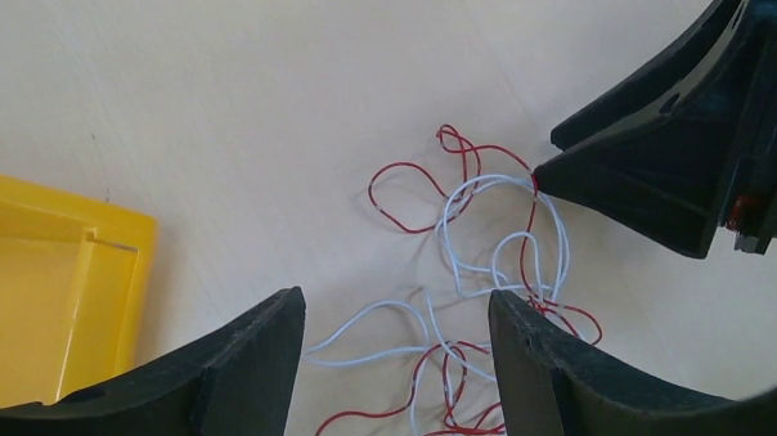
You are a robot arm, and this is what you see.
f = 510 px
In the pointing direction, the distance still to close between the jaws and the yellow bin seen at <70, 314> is 1.5 centimetres.
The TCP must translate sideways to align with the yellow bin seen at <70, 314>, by 12.2 centimetres left.
